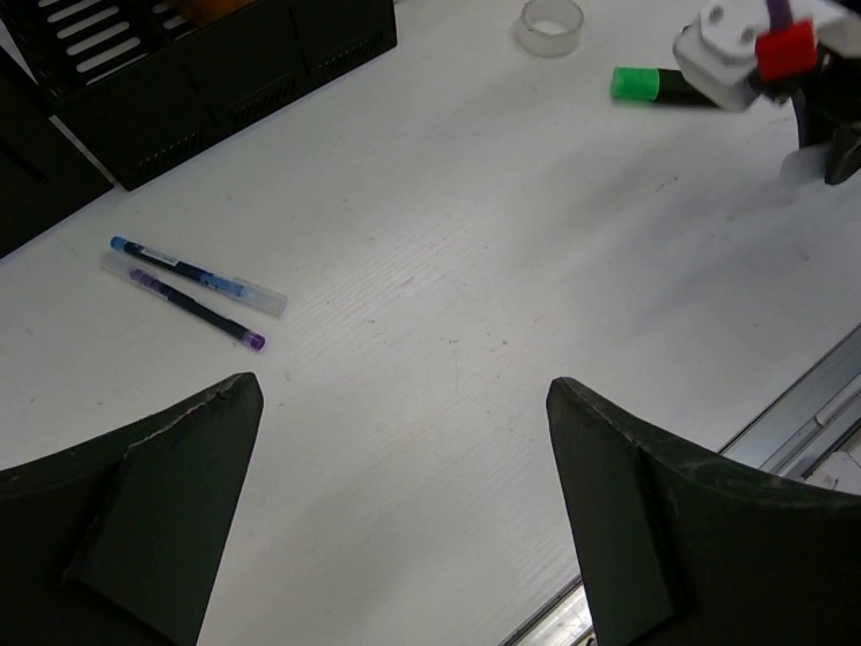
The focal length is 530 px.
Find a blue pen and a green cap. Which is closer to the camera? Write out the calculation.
Blue pen: pixel (240, 290), depth ≈ 36.5 cm
Green cap: pixel (635, 84), depth ≈ 40.4 cm
Comparison: 36.5 < 40.4
Answer: blue pen
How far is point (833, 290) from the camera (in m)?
0.35
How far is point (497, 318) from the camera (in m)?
0.36
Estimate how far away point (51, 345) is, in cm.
36.3
